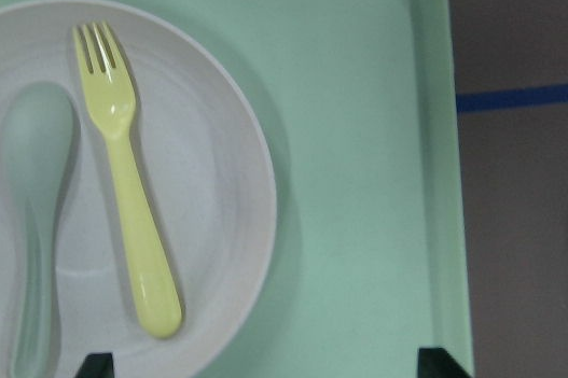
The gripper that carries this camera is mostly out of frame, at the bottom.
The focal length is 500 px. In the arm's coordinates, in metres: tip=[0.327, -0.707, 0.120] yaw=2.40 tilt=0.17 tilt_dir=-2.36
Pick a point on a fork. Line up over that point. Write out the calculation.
Fork: pixel (107, 82)
Spot straight below the gripper: (249, 307)
Gap right in the picture ≈ -0.072 m
Gap up in the picture ≈ 0.117 m
Picture right, in the arm's axes = (cos(yaw), sin(yaw)) = (cos(2.40), sin(2.40)) = (-0.737, 0.675)
Picture up, in the arm's axes = (-sin(yaw), cos(yaw)) = (-0.675, -0.737)
Move = gap right × picture right + gap up × picture up = -0.072 × (-0.737, 0.675) + 0.117 × (-0.675, -0.737) = (-0.026, -0.135) m
Target = tip + move = (0.327, -0.707) + (-0.026, -0.135) = (0.301, -0.842) m
Length of the move = √((-0.026)² + (-0.135)²) = 0.137 m
Lined up before moving (within 0.02 m)? 0.137 ≥ 0.02, so no
